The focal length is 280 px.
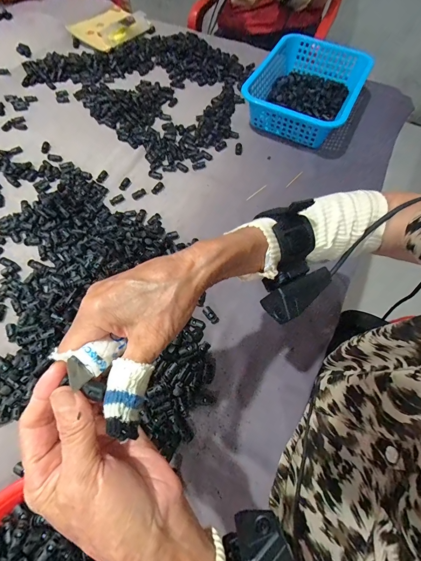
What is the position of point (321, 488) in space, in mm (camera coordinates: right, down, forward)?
(121, 228, 307)

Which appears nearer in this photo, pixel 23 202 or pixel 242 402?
pixel 242 402

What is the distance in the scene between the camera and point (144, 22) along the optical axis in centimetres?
81.9

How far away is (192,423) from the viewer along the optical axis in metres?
0.38

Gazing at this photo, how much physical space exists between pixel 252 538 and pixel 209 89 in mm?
847

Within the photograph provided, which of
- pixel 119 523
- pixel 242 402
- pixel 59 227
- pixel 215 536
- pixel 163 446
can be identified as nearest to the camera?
pixel 119 523

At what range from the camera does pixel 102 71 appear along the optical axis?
2.377 feet

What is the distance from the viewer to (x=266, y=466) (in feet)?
1.17

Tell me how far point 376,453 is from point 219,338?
231 millimetres

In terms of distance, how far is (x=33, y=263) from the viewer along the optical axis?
0.47 meters

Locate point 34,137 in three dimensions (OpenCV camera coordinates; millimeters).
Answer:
(-389, -317, 620)

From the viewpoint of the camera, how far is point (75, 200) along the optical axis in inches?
20.43

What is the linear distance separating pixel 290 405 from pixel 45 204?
522 millimetres

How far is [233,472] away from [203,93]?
0.80 m

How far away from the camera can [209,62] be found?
2.375ft

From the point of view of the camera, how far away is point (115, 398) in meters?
0.17

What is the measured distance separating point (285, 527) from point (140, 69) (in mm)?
977

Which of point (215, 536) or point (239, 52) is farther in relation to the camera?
point (239, 52)

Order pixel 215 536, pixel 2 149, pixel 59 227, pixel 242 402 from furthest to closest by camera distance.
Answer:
1. pixel 2 149
2. pixel 59 227
3. pixel 242 402
4. pixel 215 536

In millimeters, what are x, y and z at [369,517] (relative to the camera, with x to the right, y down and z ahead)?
(145, 217, 256)

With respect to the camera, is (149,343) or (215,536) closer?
(149,343)

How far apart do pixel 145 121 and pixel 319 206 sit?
541 millimetres

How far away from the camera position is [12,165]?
568 mm
